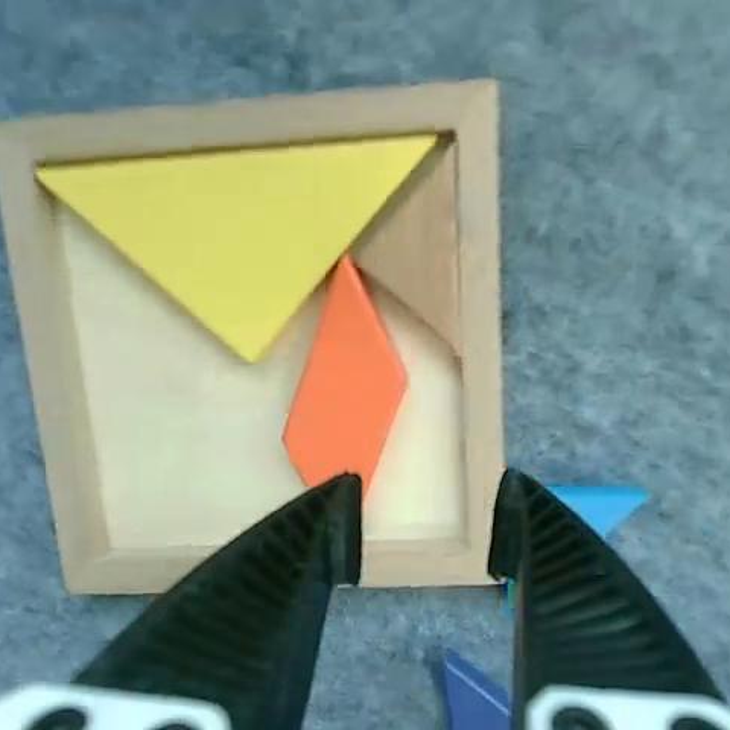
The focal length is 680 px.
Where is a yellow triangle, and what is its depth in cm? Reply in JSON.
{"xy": [239, 231], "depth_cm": 16.2}
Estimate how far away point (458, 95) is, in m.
0.151
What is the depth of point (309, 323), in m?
0.172
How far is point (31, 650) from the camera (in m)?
0.201
